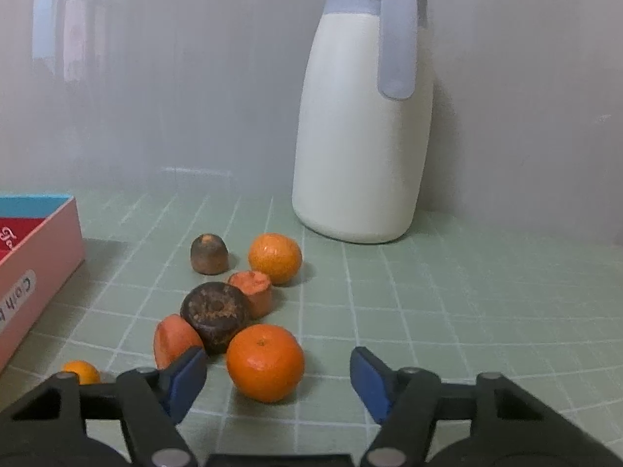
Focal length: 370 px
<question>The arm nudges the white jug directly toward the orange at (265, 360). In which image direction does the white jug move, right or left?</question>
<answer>Left.</answer>
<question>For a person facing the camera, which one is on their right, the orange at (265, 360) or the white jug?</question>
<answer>The orange.</answer>
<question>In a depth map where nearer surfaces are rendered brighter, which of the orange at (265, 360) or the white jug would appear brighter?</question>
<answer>The orange.</answer>
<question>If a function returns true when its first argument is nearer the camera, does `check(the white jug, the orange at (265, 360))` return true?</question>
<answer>No.</answer>
